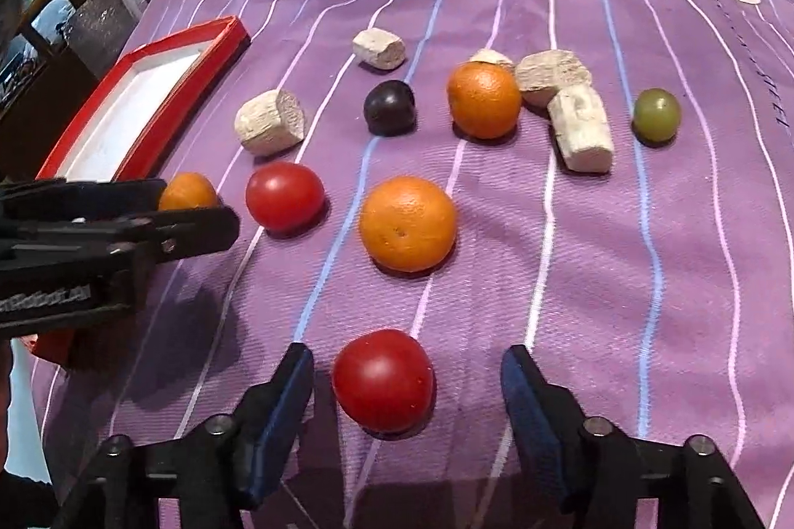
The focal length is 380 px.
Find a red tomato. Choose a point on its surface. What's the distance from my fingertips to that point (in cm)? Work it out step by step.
Where the fingertips would meet: at (409, 355), depth ≈ 12.9 cm
Red tomato: at (382, 372), depth ≈ 10.5 cm
Forward = object depth - fingertip depth = 10.5 - 12.9 = -2.4 cm
Right of the fingertips ≈ -0.8 cm
Down from the fingertips ≈ -0.2 cm
Total distance = √(forward² + right² + down²) = √((-2.4)² + (-0.8)² + (-0.2)²) = 2.5 cm
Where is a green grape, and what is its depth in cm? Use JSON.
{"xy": [656, 122], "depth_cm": 14.2}
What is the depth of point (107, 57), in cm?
53.8
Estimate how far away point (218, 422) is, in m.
0.074
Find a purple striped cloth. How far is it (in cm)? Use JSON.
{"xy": [714, 289], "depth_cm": 11.4}
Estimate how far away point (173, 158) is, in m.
0.215
